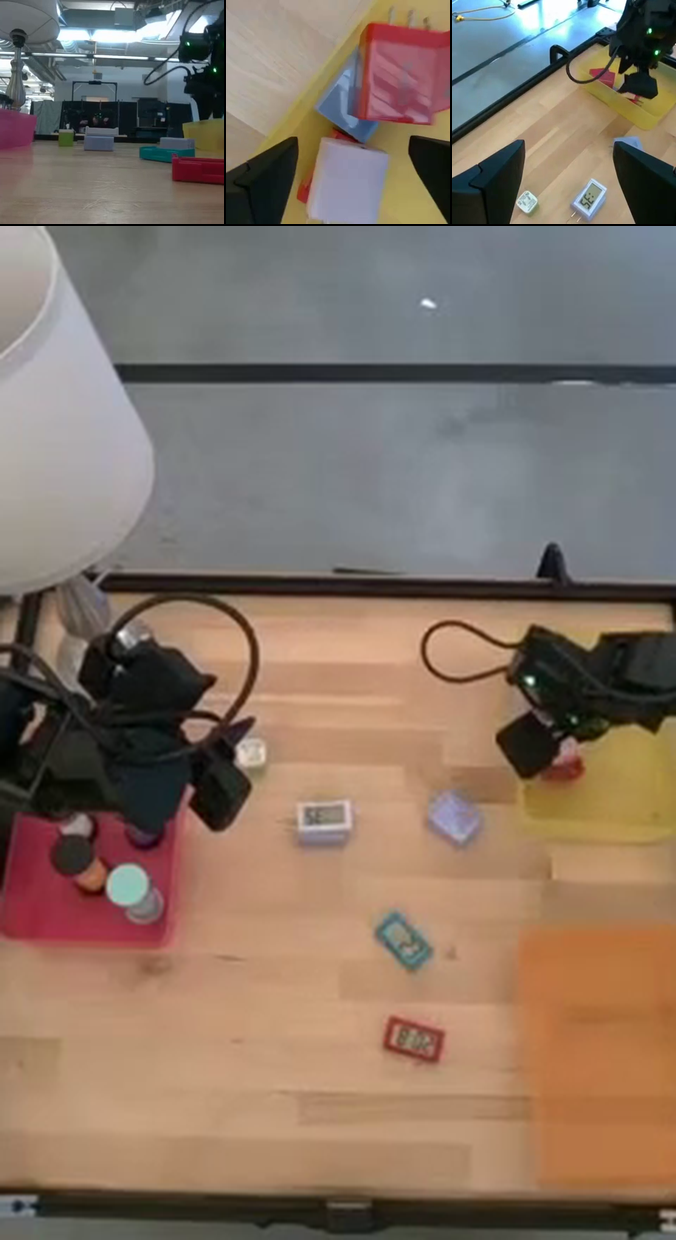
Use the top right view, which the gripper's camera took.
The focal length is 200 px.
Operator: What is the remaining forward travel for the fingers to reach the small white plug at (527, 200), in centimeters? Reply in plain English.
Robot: Moving straight along its axis, the tool tip reaches the level of the small white plug at (527, 200) after 19.8 cm.
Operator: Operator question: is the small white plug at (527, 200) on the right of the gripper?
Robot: no
